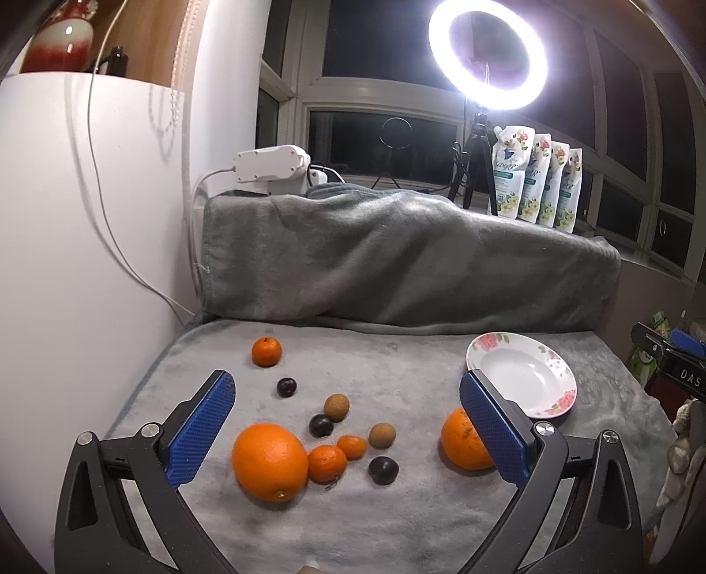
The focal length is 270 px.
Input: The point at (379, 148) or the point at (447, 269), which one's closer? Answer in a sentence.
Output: Between the point at (447, 269) and the point at (379, 148), the lens is nearest to the point at (447, 269).
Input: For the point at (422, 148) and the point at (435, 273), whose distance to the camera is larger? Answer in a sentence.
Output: From the camera's viewpoint, the farther of the point at (422, 148) and the point at (435, 273) is the point at (422, 148).
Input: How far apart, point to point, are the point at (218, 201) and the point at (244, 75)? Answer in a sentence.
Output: Measured point to point, the point at (218, 201) and the point at (244, 75) are 36.0 cm apart.
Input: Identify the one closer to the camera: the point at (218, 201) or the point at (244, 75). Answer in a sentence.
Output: When the point at (218, 201) and the point at (244, 75) are compared by distance to the camera, the closer is the point at (218, 201).
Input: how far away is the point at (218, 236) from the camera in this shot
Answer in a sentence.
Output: From the lens, the point at (218, 236) is about 37.6 cm away.
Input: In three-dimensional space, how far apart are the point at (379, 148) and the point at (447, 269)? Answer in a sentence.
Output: The point at (379, 148) and the point at (447, 269) sit about 87.6 cm from each other.
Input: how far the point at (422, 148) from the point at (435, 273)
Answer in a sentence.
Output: The Euclidean distance from the point at (422, 148) to the point at (435, 273) measures 89.6 cm.
